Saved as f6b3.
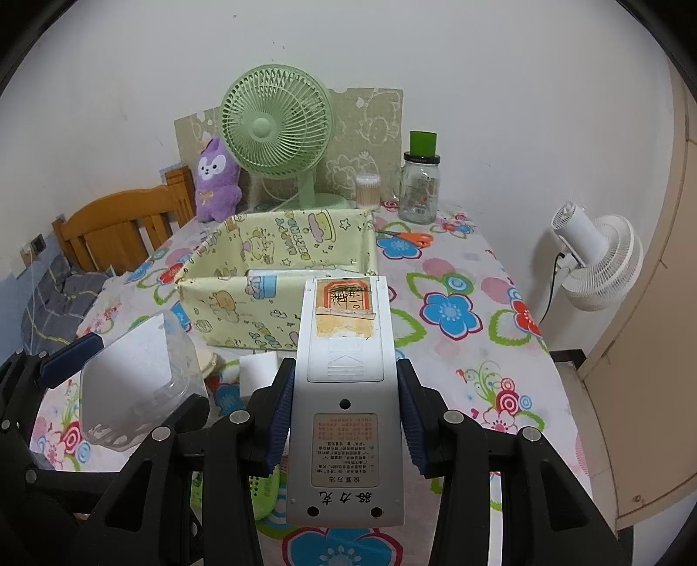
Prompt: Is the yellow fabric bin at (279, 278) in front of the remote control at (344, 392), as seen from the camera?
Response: No.

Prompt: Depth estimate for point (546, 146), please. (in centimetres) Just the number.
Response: 47.0

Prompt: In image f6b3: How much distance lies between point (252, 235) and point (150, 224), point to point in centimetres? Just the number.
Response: 62.1

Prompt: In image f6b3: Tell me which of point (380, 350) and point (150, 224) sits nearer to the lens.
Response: point (380, 350)

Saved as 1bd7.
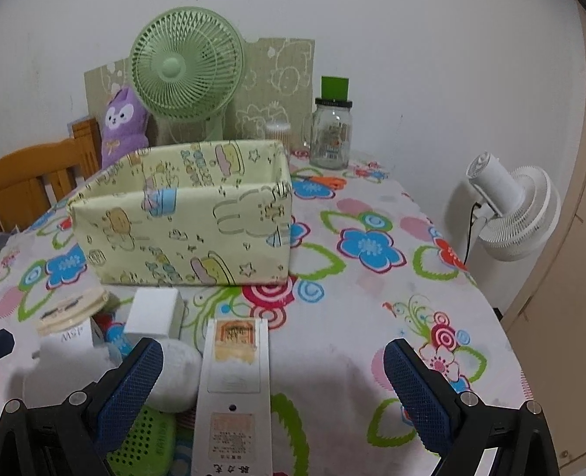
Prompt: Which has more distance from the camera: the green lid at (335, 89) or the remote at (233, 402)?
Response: green lid

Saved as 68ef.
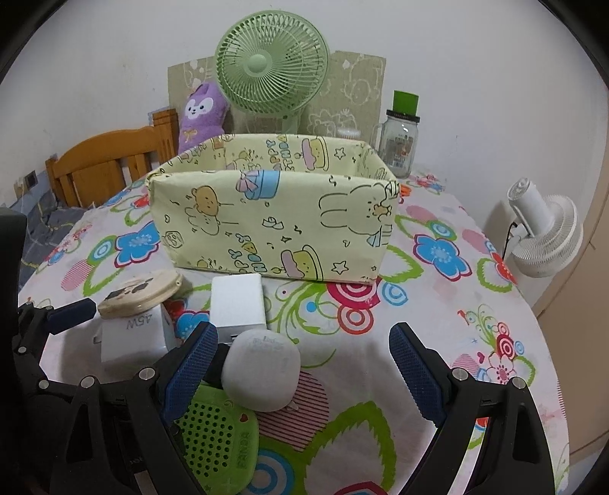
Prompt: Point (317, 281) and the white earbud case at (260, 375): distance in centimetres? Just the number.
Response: 10.8

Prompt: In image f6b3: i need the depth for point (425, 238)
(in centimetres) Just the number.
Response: 46.7

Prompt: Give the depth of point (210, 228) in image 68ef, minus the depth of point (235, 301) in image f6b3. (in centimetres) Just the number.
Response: -5.3

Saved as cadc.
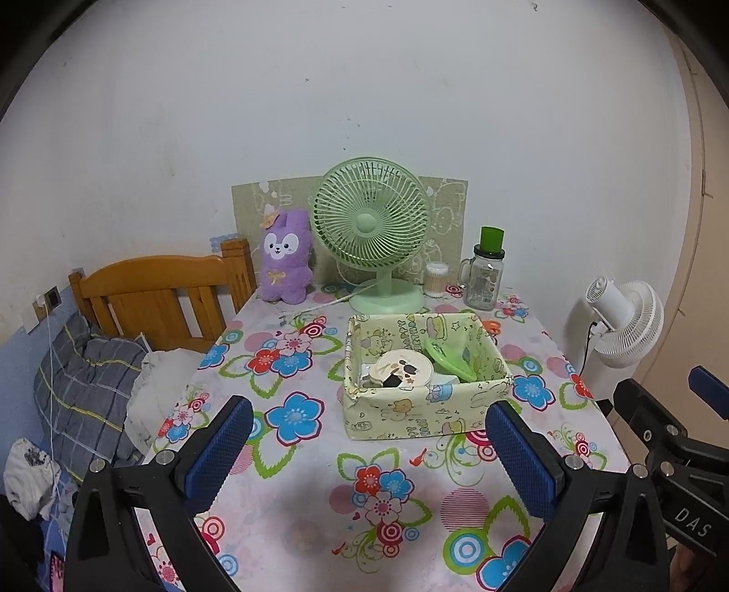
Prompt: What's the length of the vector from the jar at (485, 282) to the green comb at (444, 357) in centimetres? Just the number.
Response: 30.6

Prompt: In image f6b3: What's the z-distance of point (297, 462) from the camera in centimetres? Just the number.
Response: 8.6

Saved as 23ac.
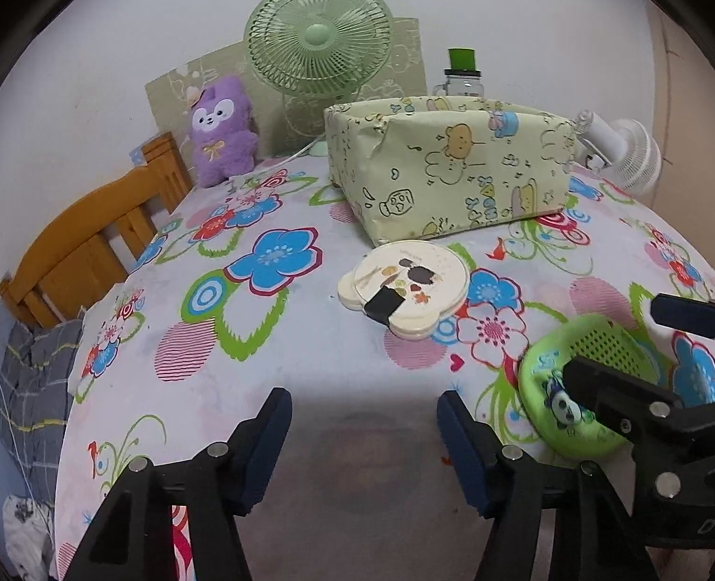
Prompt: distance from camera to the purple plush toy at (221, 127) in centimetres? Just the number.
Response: 42.4

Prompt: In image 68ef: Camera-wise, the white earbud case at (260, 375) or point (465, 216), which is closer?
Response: white earbud case at (260, 375)

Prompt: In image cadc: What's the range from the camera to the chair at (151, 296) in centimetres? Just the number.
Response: 73.1

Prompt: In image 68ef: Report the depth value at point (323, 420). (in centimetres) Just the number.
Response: 11.8

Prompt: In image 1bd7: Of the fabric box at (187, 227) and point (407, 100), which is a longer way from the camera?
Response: point (407, 100)

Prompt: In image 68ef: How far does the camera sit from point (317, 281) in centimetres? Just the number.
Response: 20.8

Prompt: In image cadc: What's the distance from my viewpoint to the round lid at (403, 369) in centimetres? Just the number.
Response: 34.8

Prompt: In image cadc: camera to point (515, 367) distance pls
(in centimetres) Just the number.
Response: 44.2

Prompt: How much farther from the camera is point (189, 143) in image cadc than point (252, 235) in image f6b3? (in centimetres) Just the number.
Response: 18.2

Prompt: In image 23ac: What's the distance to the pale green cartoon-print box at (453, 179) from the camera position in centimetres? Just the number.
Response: 18.2

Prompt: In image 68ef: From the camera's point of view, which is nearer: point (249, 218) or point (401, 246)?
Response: point (249, 218)

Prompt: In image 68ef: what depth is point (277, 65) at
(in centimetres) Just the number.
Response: 27.5

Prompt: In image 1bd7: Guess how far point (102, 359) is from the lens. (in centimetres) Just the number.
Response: 12.3

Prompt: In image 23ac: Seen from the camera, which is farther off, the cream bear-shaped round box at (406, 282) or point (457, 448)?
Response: cream bear-shaped round box at (406, 282)

